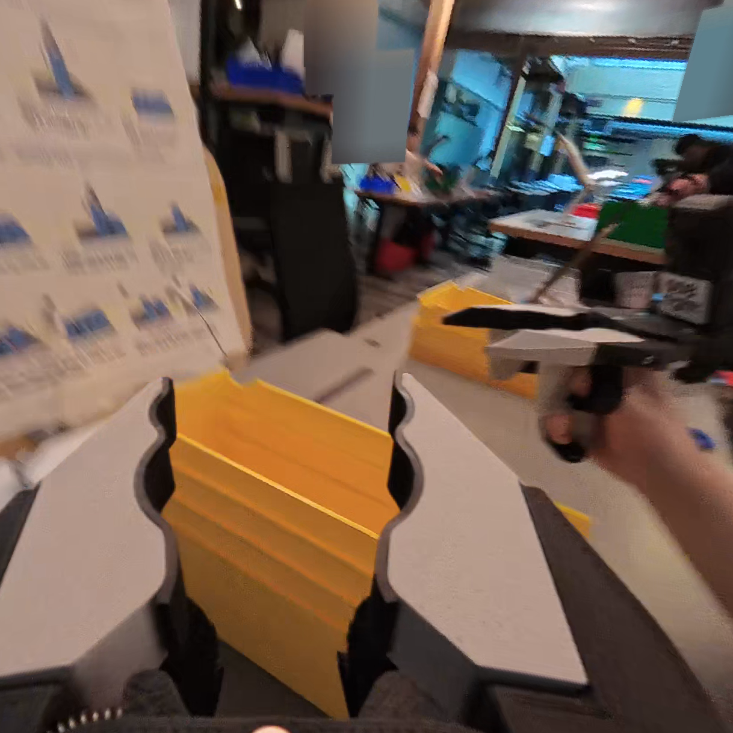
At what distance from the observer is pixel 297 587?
0.28m

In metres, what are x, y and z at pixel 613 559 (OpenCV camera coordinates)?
(0.263, 0.220, 0.566)

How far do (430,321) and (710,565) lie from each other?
2.235 ft

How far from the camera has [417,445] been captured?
10.4 cm

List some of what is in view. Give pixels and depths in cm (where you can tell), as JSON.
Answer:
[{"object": "yellow nested bins", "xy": [271, 505], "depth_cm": 27.0}, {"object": "separate yellow bin", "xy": [458, 337]}]

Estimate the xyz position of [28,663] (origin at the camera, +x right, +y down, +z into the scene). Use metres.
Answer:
(-0.044, 0.038, 0.052)

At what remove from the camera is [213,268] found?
0.51 meters

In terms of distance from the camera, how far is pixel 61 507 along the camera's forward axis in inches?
2.99

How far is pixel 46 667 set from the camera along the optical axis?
0.05m

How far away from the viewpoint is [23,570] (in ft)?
0.21

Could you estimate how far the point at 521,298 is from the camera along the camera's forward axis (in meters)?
1.84

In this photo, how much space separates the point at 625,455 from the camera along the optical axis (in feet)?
1.35
